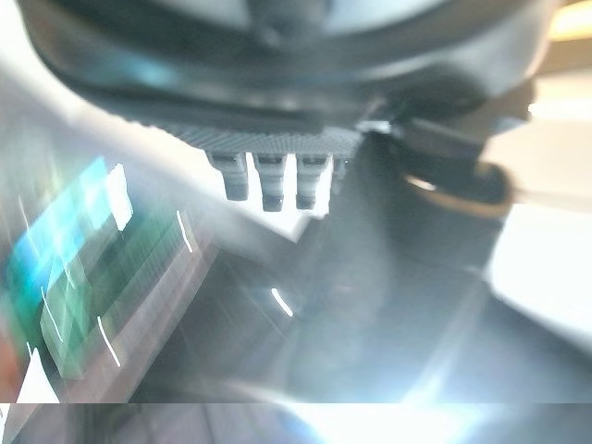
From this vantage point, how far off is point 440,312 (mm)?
84 millimeters
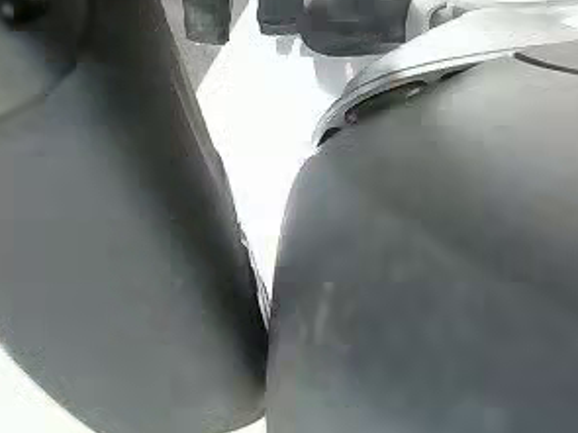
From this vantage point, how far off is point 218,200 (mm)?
72 millimeters
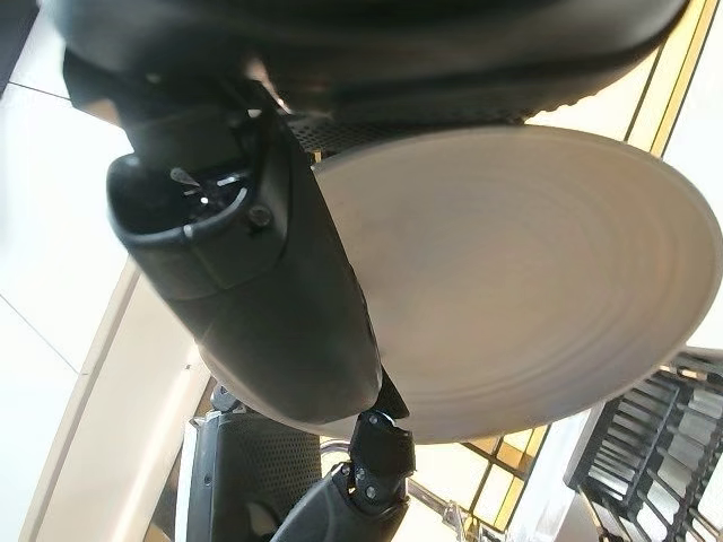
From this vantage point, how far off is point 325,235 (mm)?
62 millimeters
